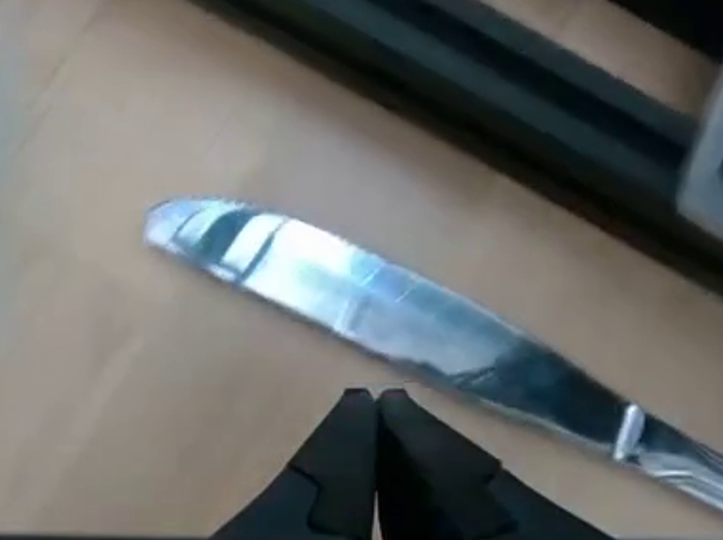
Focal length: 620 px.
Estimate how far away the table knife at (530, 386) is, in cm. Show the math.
True span ≈ 1.7 cm
Opposite edges: (514, 419), (549, 349)
Apparent span = √((549 - 514)² + (419 - 349)²) = 78 px
Distance = focal length × true span / apparent span = 620 × 1.7 / 78 = 13.5 cm
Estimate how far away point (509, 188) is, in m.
0.136
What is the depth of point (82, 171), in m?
0.129
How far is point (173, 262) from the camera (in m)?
0.127
